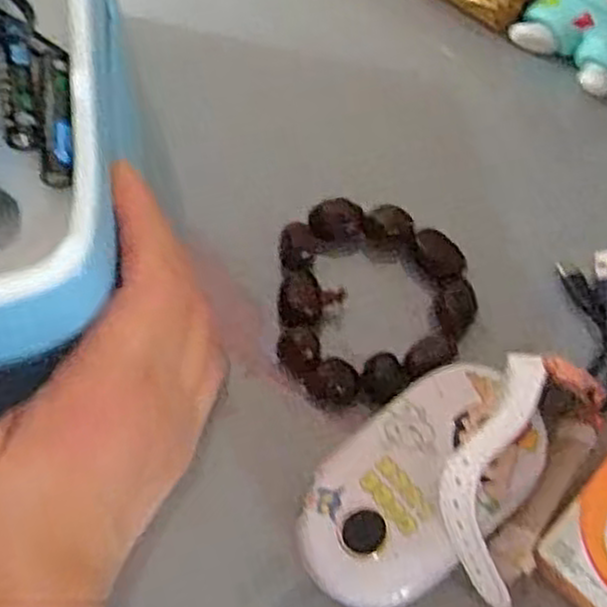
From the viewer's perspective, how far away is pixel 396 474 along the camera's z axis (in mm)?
272

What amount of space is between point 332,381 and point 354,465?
38mm

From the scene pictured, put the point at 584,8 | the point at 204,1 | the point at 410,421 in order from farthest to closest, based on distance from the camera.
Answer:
the point at 204,1 → the point at 584,8 → the point at 410,421

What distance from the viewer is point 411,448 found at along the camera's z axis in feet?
0.903

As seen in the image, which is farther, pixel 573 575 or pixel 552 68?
pixel 552 68

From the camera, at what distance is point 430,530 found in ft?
0.864

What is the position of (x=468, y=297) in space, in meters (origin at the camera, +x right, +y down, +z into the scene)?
(0.068, -0.002, 0.316)

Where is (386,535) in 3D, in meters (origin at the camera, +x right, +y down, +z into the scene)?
(0.028, 0.079, 0.263)

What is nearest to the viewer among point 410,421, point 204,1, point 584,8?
point 410,421

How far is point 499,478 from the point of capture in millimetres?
272

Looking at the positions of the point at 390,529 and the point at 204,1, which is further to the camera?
the point at 204,1

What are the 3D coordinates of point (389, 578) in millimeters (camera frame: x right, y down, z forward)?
(29, 93, 262)

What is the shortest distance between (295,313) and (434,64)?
14.6 cm

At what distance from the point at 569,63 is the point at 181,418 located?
24.8 cm

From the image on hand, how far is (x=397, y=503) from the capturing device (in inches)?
10.52

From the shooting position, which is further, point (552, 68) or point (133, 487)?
point (552, 68)

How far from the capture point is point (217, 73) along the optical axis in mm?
368

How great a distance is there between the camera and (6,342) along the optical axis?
241 mm

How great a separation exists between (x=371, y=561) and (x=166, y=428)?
8.3cm

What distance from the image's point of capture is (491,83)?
14.33 inches

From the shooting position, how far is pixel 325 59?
36.9 cm

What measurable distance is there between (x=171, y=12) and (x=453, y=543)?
0.276 m

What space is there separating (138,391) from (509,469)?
0.433ft
